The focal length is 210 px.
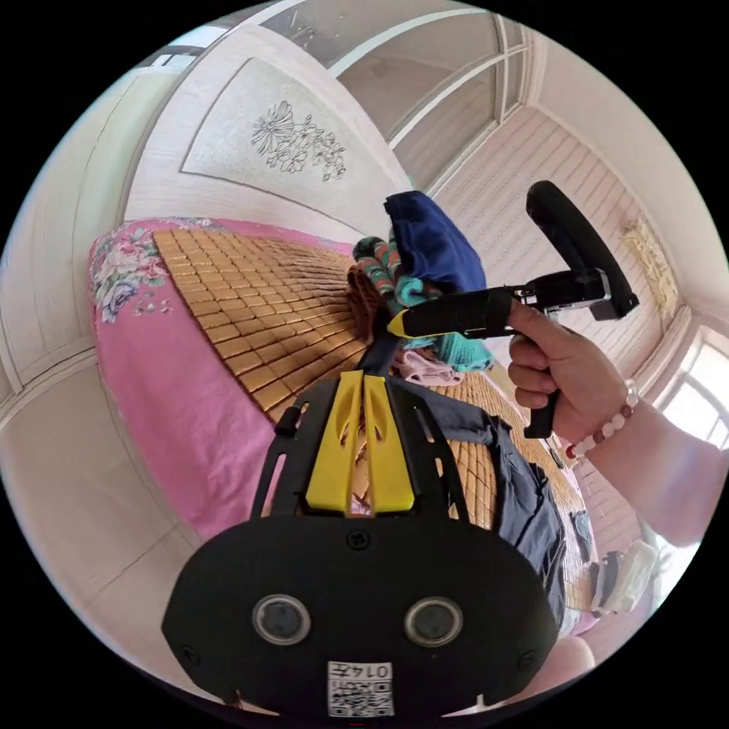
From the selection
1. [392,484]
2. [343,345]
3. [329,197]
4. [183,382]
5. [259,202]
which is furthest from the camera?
[329,197]

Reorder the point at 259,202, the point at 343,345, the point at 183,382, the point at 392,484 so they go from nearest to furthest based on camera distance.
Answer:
the point at 392,484
the point at 183,382
the point at 343,345
the point at 259,202

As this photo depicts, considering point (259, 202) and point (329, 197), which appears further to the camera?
point (329, 197)

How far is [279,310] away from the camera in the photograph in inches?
14.61

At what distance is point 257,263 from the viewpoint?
431 mm

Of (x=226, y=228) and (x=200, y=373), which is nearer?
(x=200, y=373)

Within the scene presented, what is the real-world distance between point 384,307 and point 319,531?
40.9 centimetres

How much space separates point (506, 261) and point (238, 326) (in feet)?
7.57

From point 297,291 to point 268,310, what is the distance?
0.421 ft

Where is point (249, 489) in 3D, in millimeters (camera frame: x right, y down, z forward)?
(-121, 121, 182)

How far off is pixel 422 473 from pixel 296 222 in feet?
3.42

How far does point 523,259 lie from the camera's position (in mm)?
1557

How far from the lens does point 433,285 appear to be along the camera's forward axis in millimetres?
352

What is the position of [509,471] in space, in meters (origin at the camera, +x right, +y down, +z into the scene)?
(0.399, 0.278, 0.477)

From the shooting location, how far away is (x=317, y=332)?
0.40 meters

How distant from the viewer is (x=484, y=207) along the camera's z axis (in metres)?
1.51

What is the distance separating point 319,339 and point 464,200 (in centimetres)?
224.6

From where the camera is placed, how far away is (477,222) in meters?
1.62

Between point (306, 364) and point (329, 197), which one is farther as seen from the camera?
point (329, 197)

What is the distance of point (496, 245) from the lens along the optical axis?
1638mm

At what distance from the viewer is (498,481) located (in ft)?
1.45

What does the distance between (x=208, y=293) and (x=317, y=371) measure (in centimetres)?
23.3

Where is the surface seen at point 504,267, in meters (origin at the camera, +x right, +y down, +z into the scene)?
(1.355, -1.018, 1.691)
